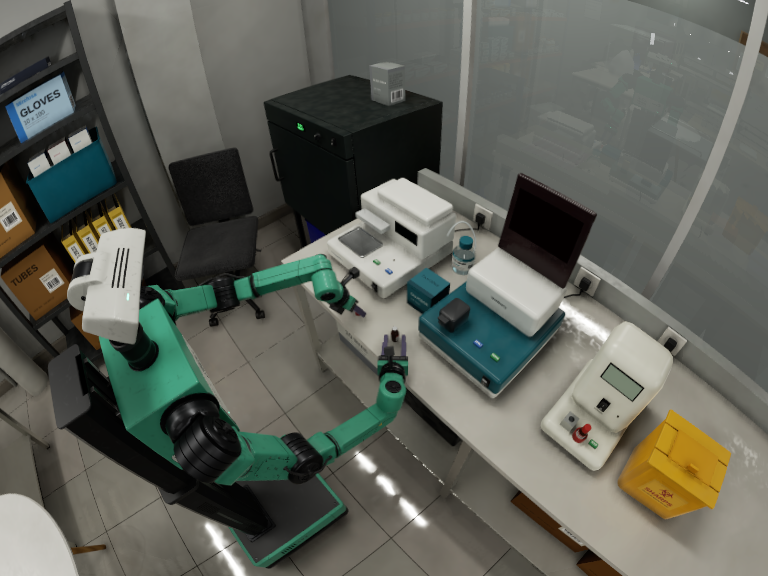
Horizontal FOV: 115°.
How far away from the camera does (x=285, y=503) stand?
4.214ft

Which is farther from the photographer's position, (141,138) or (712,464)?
(141,138)

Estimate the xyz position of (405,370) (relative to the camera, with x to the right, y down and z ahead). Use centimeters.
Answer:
(5.7, 21.9, 100.3)

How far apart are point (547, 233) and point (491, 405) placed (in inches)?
19.17

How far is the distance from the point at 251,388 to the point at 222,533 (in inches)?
30.74

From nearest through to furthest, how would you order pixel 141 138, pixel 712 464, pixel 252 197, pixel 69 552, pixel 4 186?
pixel 712 464 → pixel 69 552 → pixel 4 186 → pixel 141 138 → pixel 252 197

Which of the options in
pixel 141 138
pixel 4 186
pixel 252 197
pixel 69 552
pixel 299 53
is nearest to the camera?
pixel 69 552

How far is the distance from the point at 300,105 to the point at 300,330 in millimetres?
1225

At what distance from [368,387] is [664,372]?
4.046ft

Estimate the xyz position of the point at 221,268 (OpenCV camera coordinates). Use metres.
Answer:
(-0.852, -0.102, 1.888)

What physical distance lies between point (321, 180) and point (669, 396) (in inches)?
63.25

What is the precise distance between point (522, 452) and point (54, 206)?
7.126 feet

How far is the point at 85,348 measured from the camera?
6.353ft

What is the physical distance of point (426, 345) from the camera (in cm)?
112.9

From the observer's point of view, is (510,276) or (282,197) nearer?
(510,276)

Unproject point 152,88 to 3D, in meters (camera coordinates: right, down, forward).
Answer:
(-1.258, -1.084, 1.624)

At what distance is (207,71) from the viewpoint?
6.166ft

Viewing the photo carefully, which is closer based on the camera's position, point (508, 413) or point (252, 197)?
point (508, 413)

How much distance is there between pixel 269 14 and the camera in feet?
6.218

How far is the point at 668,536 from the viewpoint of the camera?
25.79 inches

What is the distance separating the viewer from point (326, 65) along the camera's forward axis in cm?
216.2

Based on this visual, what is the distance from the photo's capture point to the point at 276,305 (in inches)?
90.52

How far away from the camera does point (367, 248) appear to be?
1.326 m
